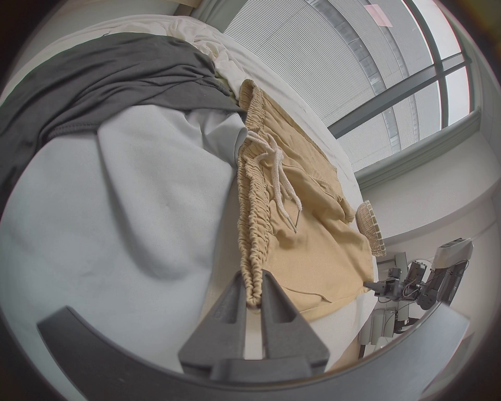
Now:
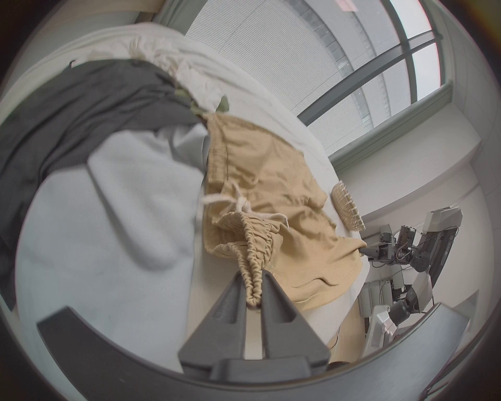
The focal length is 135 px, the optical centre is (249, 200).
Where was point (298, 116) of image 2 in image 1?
[328, 128]
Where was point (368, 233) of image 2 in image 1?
[382, 258]
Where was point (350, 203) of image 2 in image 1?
[375, 226]
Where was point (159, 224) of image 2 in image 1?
[174, 223]
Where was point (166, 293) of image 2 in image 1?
[170, 310]
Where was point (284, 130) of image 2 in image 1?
[317, 139]
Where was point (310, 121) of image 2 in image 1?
[338, 135]
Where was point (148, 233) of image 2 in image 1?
[159, 231]
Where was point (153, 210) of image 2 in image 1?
[170, 203]
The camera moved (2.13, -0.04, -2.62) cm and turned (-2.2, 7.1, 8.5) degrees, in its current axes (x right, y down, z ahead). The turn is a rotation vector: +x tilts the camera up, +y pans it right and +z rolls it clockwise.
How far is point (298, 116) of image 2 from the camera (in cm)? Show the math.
In image 1: (328, 128)
Lens distortion: too large to triangulate
Estimated depth ~ 128.4 cm
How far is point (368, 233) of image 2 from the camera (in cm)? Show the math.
In image 1: (382, 258)
Lens distortion: too large to triangulate
Estimated depth ~ 176.8 cm
